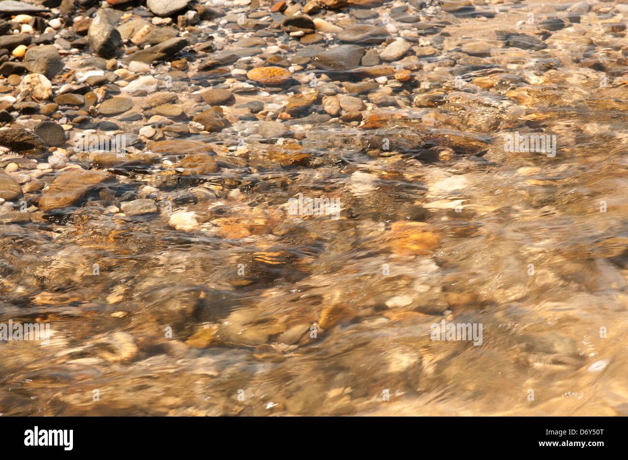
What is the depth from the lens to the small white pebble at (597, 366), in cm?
212.1
